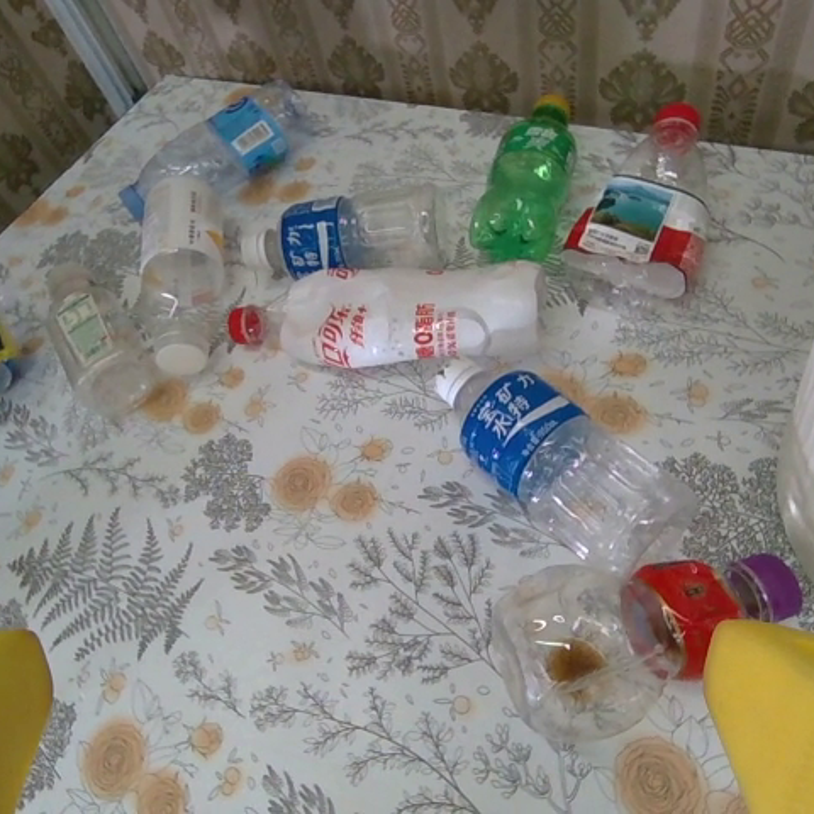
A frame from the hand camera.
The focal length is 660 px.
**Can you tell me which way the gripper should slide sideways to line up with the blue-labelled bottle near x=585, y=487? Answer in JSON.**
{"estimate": "right"}

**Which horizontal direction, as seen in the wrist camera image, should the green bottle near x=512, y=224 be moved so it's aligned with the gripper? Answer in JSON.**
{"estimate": "left"}

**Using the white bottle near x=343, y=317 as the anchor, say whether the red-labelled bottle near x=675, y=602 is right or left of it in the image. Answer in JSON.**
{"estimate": "right"}

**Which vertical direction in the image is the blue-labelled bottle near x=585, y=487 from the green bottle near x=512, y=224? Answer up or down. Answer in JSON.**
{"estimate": "down"}

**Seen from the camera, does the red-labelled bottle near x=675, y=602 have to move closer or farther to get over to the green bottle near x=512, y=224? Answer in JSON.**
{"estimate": "farther"}

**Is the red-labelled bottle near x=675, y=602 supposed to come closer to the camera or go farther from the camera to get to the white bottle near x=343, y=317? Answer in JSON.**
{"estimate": "farther"}

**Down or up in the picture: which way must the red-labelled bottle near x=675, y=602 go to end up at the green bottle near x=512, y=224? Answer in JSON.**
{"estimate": "up"}

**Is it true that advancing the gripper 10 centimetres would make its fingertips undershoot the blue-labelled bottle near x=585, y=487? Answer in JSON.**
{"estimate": true}

